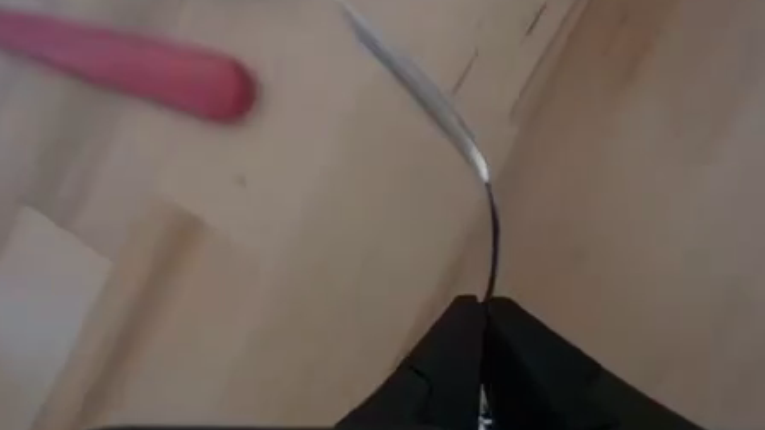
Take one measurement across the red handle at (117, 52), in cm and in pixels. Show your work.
Actual size ≈ 1.8 cm
Edges: (107, 86), (123, 33)
Apparent size = √((123 - 107)² + (86 - 33)²) = 55 px
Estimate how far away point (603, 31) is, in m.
0.144
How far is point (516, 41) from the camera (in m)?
0.149
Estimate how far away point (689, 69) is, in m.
0.139
